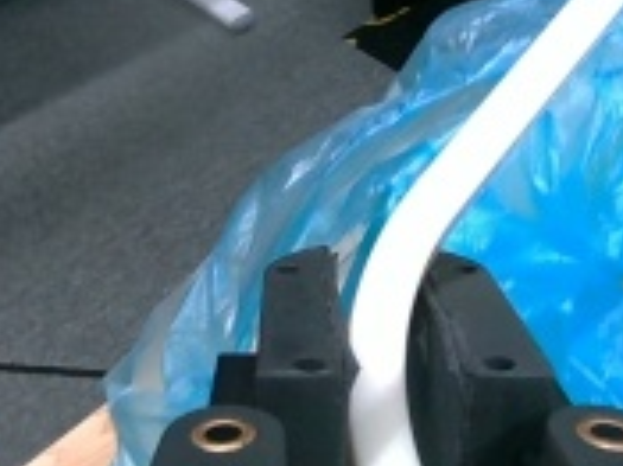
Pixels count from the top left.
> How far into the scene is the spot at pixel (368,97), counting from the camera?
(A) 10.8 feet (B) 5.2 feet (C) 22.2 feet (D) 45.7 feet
B
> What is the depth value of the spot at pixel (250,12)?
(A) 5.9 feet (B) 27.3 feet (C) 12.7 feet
A
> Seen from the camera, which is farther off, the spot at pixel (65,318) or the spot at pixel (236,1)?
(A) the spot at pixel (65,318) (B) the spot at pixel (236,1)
B
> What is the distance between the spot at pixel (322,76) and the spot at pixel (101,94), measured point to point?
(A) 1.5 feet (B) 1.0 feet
A
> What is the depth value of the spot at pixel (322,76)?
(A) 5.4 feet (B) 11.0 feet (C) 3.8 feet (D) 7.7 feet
A
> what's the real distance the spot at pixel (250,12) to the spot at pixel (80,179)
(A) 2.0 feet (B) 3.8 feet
A
